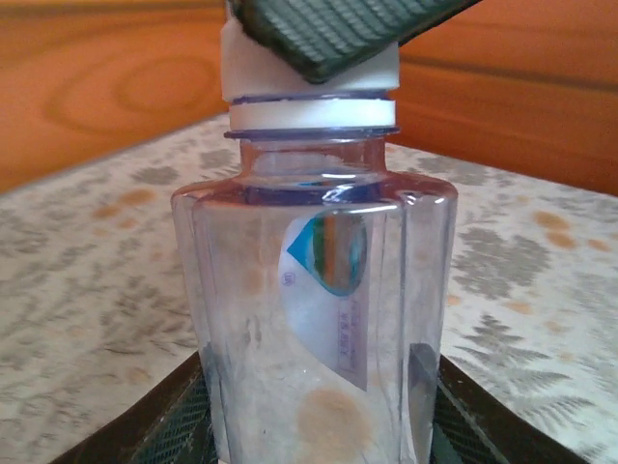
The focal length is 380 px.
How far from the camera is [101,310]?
0.955ft

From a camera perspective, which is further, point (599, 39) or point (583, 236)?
point (599, 39)

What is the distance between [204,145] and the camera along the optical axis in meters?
0.580

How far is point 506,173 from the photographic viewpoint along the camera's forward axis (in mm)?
548

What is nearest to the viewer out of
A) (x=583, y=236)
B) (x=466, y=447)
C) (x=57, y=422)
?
(x=466, y=447)

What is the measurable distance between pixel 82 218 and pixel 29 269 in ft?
0.276

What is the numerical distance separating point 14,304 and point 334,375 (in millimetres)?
325

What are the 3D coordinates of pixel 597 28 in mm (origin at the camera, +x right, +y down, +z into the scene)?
(363, -256, 472)

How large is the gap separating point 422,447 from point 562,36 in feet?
1.968

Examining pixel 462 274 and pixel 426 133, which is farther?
pixel 426 133

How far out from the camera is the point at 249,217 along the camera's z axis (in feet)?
0.211

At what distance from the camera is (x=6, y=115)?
449mm

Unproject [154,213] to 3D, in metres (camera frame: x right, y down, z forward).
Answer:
(-0.170, -0.020, 0.412)

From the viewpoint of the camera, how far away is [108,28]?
518 millimetres

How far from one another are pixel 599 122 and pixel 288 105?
2.017ft

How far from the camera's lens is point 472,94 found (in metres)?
0.572

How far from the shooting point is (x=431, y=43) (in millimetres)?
566

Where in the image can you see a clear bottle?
(319, 290)
